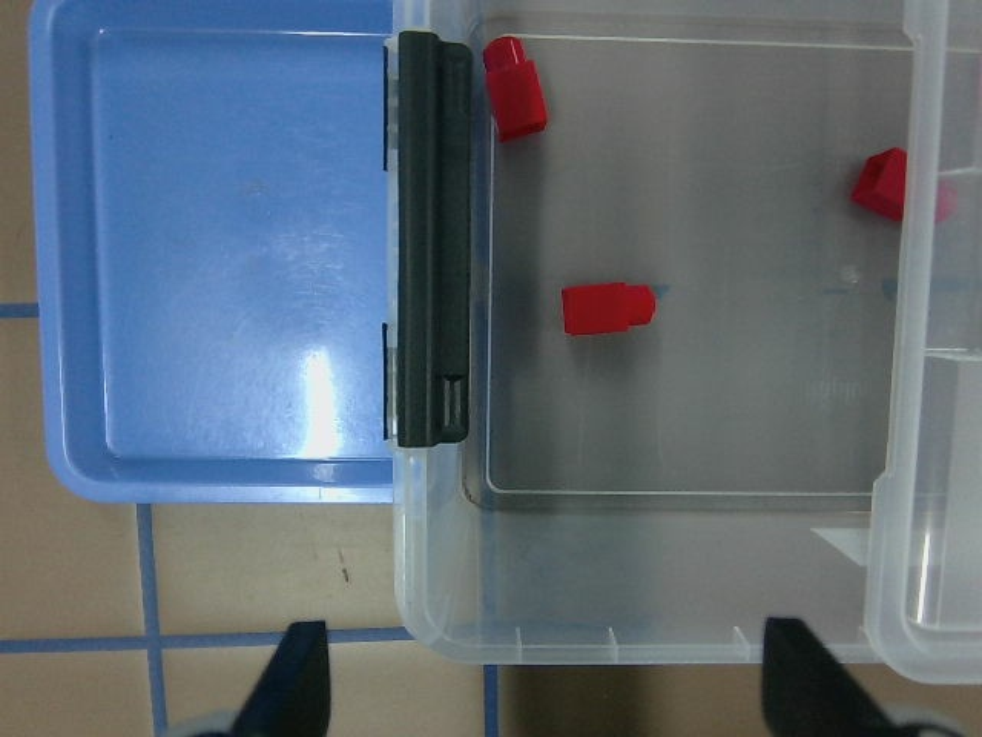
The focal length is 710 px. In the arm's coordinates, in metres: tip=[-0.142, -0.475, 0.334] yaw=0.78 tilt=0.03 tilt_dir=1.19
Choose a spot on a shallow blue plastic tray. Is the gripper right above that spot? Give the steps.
Shallow blue plastic tray: pixel (232, 260)
Spot straight below the gripper: (501, 409)
Error right in the image ≈ -0.180 m
Error up in the image ≈ 0.104 m
Image right, in the arm's axes = (cos(yaw), sin(yaw)) = (cos(0.78), sin(0.78)) = (0.711, 0.703)
Image up, in the arm's axes = (-sin(yaw), cos(yaw)) = (-0.703, 0.711)
Move = error right · image right + error up · image up = -0.180 · (0.711, 0.703) + 0.104 · (-0.703, 0.711) = (-0.201, -0.053) m
Goal = tip + move = (-0.142, -0.475) + (-0.201, -0.053) = (-0.343, -0.528) m
Distance to move = √((-0.201)² + (-0.053)²) = 0.208 m
Lined up (within 0.02 m)? 0.208 ≥ 0.02, so no
